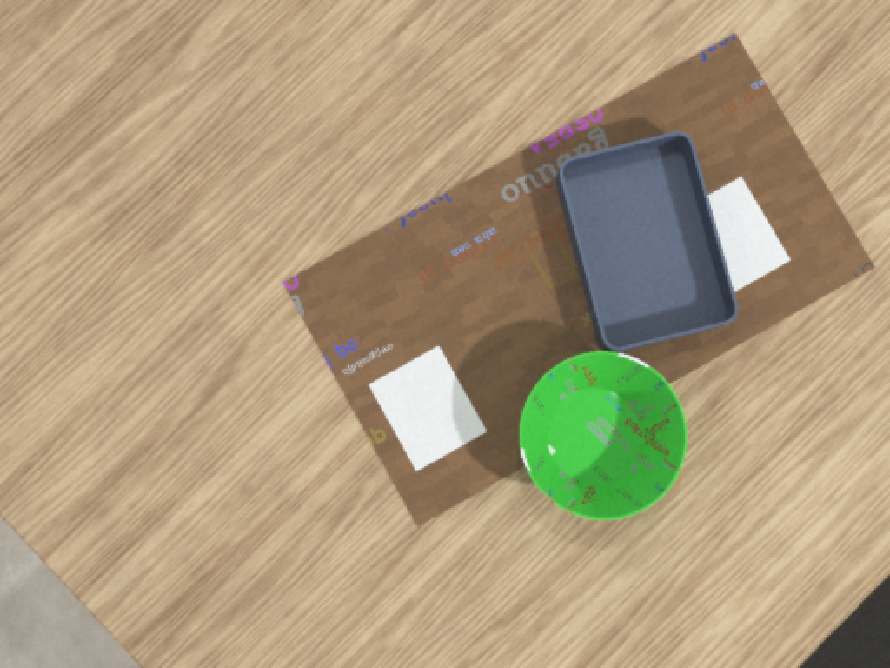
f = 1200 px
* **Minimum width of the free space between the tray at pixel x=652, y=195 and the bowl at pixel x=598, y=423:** 14 mm
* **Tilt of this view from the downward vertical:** 5°
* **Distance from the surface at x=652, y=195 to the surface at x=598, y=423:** 197 mm
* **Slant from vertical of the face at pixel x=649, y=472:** 26°
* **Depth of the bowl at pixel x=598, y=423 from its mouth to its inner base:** 51 mm
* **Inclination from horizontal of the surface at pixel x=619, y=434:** 0°
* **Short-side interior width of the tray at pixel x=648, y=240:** 108 mm
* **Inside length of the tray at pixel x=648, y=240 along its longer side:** 158 mm
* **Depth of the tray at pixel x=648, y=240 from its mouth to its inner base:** 29 mm
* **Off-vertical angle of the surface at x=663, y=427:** 26°
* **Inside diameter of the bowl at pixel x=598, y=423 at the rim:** 128 mm
